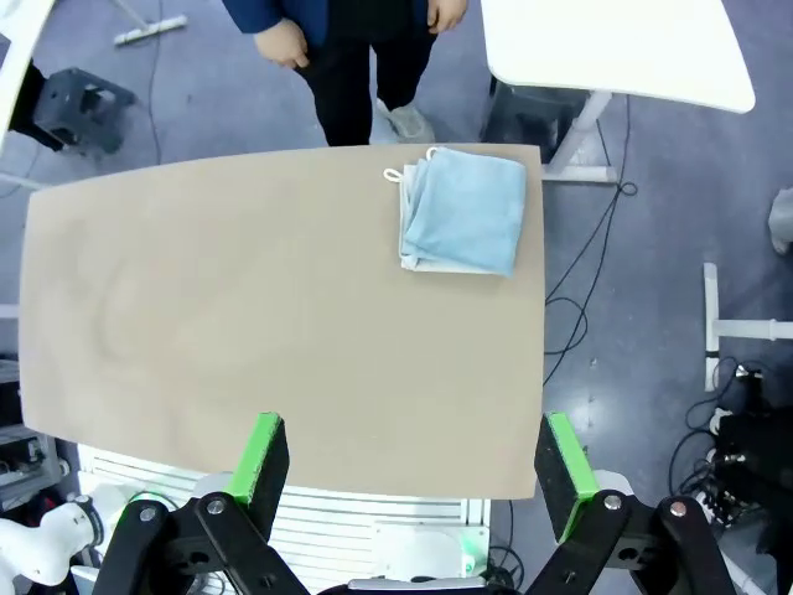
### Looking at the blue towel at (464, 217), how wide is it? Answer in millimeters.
187 millimeters.

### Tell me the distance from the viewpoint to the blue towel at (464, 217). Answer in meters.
0.70 meters.

